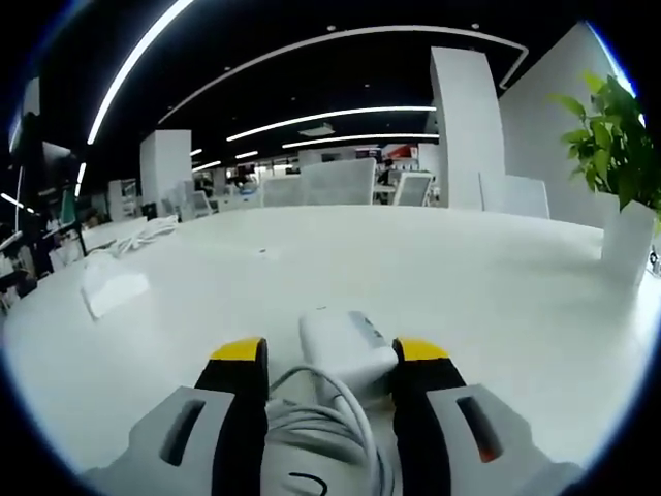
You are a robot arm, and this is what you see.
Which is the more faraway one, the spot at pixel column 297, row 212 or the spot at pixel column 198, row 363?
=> the spot at pixel column 297, row 212
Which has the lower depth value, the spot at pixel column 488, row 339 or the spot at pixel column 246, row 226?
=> the spot at pixel column 488, row 339
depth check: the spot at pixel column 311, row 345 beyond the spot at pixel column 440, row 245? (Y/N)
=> N
